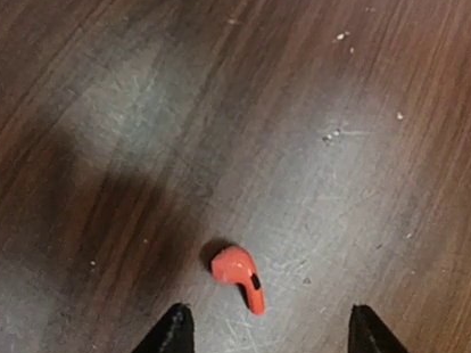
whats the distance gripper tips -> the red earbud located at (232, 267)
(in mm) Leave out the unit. 52
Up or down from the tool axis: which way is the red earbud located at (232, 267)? down
